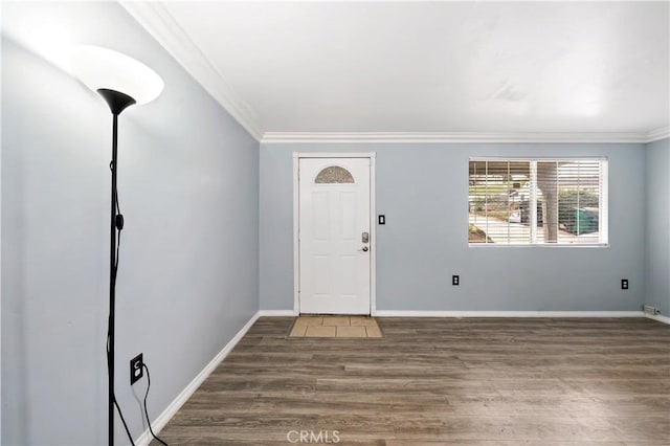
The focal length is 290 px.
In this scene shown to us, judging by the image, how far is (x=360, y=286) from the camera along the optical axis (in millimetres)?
3717

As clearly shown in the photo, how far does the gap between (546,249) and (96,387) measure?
4462 millimetres

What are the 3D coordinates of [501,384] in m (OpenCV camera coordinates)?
(1.25, 1.21, 2.17)

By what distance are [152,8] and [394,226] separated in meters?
3.01

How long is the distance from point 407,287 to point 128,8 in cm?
352

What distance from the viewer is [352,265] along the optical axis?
3729 mm

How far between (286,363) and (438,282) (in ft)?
7.07

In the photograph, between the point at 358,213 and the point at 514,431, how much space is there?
8.29ft

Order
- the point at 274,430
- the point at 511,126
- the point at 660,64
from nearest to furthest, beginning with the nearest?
the point at 274,430 → the point at 660,64 → the point at 511,126

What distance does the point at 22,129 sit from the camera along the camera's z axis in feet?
3.13

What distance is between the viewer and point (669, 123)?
3195 millimetres

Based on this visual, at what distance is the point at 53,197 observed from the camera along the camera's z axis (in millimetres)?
1055

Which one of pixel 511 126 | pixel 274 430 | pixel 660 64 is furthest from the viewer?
pixel 511 126

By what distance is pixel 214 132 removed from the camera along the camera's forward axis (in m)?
2.37

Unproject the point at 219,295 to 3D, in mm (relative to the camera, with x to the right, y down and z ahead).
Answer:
(-996, 627, 2498)

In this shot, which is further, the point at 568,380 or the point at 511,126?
the point at 511,126

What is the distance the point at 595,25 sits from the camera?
1.61 m

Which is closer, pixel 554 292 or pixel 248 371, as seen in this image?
pixel 248 371

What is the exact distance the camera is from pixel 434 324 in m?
3.42

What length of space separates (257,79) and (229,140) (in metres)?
0.69

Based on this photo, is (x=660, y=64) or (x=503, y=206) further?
(x=503, y=206)

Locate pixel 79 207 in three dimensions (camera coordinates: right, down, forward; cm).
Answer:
(-102, -6, 116)

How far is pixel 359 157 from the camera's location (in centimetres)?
368
